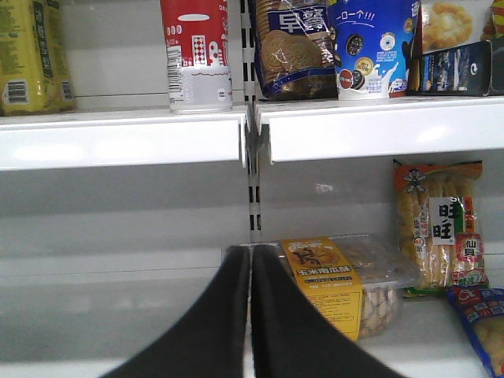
Question: by how far is the coke above or below the gripper axis in the wrist cam image
[a] down 2.0 in
[b] up 2.0 in
Answer: [b] up 2.0 in

Question: how much further forward from the jaw tips to the coke
[a] 8.8 in
[b] 5.0 in
[c] 27.8 in
[d] 15.7 in
Answer: [a] 8.8 in

Question: quick check: the coke left or right of the tool tip
[a] left
[b] right
Answer: [a] left

